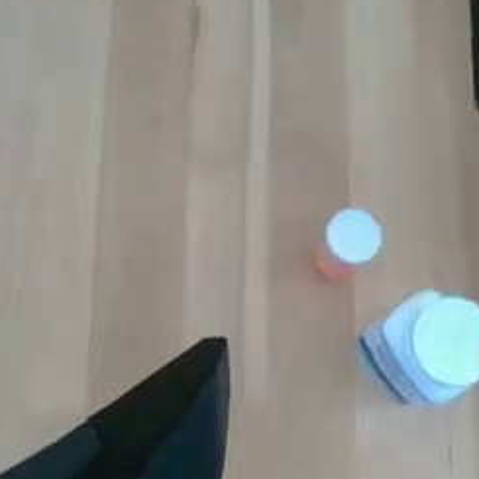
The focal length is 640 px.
Would sliding the white bottle at (x=428, y=344) a little leftward in the image bring it nearer to the white cap at (x=354, y=232)?

Yes

Which side, left or right, should the arm veer to avoid clipping the white bottle at (x=428, y=344)?

Left

Suppose you tipped the photo onto its side so its top edge faced right. Which of the white bottle at (x=428, y=344) or the white cap at (x=354, y=232) would sit nearer the right edge?

The white cap

To crop the white cap at (x=354, y=232) out of the photo while keeping the white bottle at (x=428, y=344), which edge should you trim from: bottom or top?

Top

Does dragging the white cap at (x=354, y=232) leftward take it away from the middle of the image?

No

